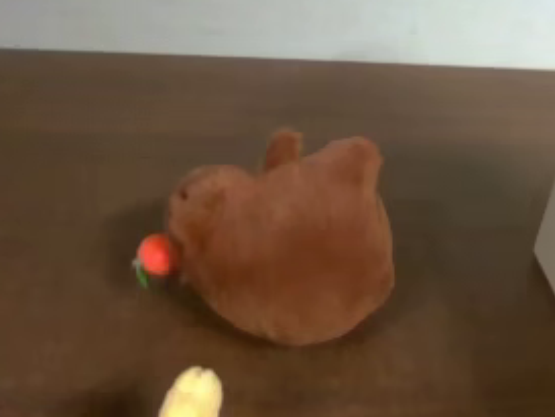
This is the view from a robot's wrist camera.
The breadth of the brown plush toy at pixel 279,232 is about 0.111 m.
